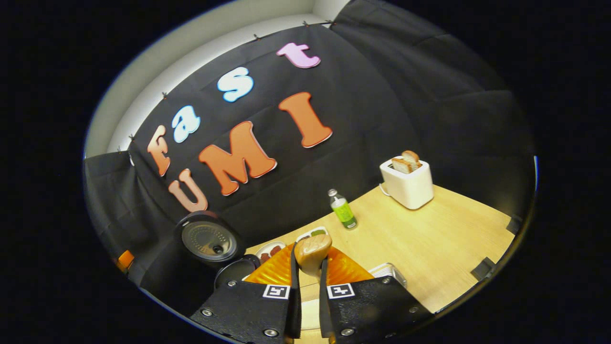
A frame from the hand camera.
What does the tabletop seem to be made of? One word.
Wood
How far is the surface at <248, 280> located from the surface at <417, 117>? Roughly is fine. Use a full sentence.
Going straight from the surface at <248, 280> to the surface at <417, 117> covers 38 inches.
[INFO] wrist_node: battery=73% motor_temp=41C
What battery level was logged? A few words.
73%
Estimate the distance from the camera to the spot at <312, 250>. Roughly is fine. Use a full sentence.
The spot at <312, 250> sits 4 inches from the camera.
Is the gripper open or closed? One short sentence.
The gripper is closed around a brown, bread-like item.
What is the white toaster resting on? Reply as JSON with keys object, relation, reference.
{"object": "white toaster", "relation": "on", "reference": "table"}
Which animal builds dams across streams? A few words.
The beaver
